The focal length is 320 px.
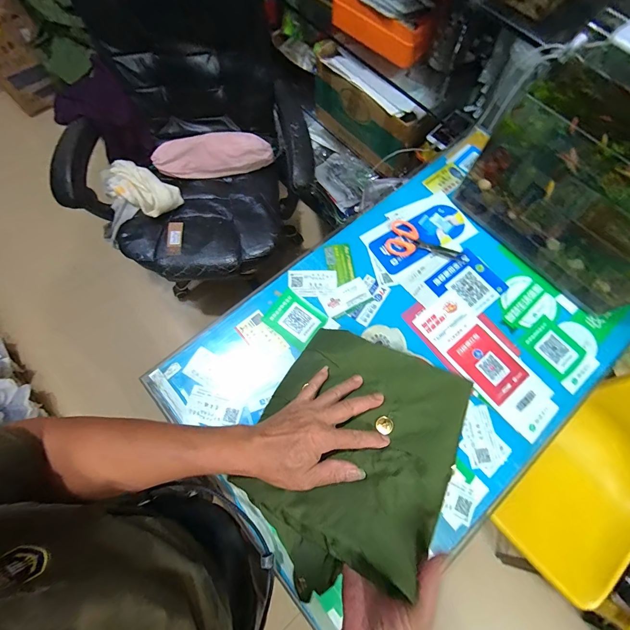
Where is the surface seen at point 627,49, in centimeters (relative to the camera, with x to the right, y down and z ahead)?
(40.7, -34.5, 41.5)

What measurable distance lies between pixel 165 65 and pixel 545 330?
1252mm

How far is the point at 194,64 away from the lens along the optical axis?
97.7cm

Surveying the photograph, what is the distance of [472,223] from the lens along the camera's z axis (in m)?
0.644

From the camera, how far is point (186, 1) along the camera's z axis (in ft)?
3.242

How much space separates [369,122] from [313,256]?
27.71 inches

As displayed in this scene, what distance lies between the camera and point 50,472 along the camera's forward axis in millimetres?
292

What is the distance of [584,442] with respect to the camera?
89.4 cm

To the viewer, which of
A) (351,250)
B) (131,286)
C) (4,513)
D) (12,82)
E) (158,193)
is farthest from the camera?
(12,82)

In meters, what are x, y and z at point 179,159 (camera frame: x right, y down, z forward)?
(-0.469, -0.535, 1.101)

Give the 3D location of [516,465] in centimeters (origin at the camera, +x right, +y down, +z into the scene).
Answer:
(31.7, 23.7, 50.3)

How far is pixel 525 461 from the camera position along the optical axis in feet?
1.656

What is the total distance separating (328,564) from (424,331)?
37.8cm

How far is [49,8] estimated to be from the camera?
1.048 m

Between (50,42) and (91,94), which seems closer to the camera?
(91,94)

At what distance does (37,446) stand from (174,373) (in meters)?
0.250

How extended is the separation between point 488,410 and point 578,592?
67.5cm

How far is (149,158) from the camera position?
1.101m

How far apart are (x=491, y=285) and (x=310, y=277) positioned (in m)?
0.341

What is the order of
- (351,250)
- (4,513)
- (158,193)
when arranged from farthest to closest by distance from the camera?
1. (158,193)
2. (351,250)
3. (4,513)

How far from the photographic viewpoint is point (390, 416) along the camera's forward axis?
408 millimetres

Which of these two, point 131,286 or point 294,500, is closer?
point 294,500
